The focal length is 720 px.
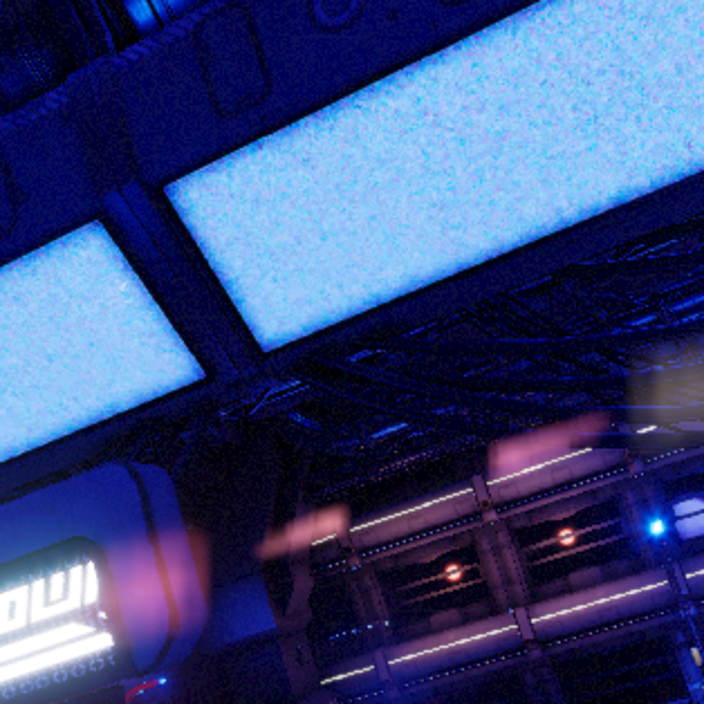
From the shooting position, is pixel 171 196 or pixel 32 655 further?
pixel 171 196

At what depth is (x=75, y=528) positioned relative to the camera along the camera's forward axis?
10.0 ft

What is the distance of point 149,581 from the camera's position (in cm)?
288

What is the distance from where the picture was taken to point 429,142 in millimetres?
4974

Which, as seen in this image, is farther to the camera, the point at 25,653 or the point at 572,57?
the point at 572,57

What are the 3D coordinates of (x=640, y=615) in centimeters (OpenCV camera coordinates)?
(913, 831, 2090)

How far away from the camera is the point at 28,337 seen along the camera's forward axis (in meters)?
5.75

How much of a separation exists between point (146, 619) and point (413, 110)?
350 cm

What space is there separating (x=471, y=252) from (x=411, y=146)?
0.82m

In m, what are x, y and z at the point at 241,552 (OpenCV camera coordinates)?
(-3.41, 6.30, 21.75)

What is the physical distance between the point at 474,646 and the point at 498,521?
4.24 m

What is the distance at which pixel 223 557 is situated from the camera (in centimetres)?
2192

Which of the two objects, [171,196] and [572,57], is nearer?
[572,57]

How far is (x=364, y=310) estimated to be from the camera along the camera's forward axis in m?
5.53

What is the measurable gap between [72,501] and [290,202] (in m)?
2.76

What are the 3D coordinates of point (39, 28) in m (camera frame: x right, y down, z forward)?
(-2.23, -2.24, 5.99)

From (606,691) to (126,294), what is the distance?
21.9 meters

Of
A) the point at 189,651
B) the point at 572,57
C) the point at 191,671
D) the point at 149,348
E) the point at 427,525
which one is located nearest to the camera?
the point at 189,651

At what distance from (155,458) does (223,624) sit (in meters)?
17.0

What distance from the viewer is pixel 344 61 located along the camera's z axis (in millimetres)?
4804

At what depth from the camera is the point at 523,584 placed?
22645 millimetres

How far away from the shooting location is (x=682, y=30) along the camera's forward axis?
4.61 meters

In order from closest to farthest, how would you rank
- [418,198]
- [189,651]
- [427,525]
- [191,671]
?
[189,651], [418,198], [191,671], [427,525]
